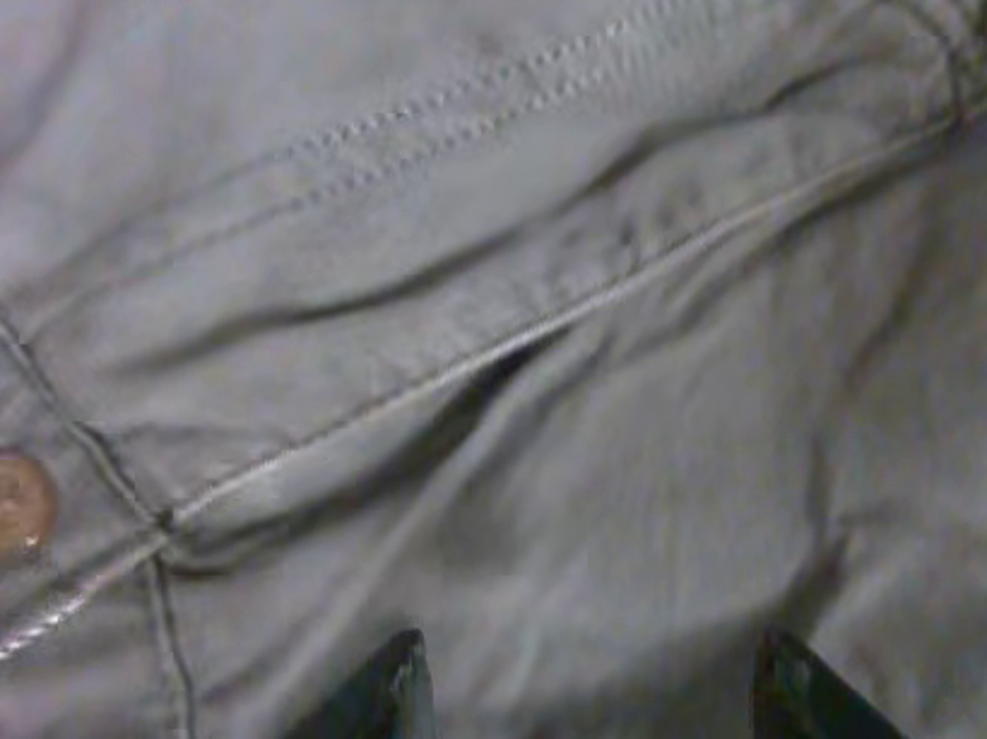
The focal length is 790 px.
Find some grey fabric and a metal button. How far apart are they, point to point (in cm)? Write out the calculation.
Grey fabric: pixel (593, 316), depth ≈ 14.8 cm
Metal button: pixel (6, 492), depth ≈ 12.8 cm
Difference in the image plane ≈ 10.2 cm
Depth difference = 14.8 - 12.8 = 2.0 cm
Straight-line distance = √(difference in the image plane² + depth difference²) = √(10.2² + 2.0²) = 10.4 cm
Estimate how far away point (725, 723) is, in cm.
14.7
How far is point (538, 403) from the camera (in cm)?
14.6
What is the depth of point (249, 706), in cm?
13.3
